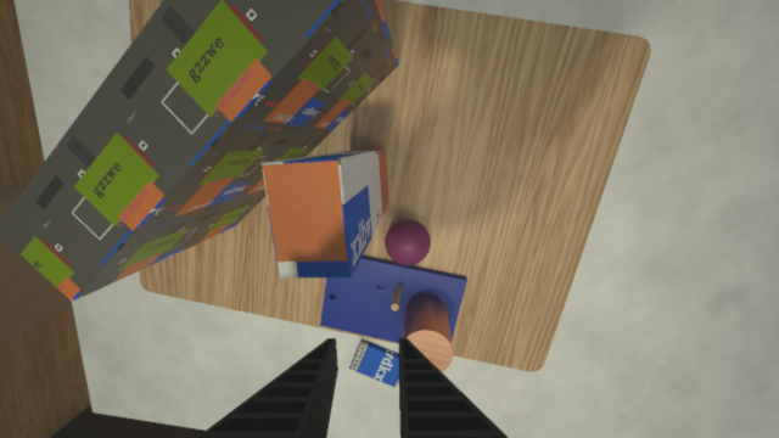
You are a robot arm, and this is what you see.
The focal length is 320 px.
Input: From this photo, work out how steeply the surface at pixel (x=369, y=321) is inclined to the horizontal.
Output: 0°
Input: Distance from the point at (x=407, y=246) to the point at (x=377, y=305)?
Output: 0.083 m
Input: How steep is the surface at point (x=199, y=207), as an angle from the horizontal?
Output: 90°
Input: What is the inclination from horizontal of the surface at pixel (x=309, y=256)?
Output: 0°
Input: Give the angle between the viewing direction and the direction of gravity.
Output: 15°
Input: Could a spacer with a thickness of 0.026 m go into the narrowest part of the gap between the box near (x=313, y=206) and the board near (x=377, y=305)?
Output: Yep
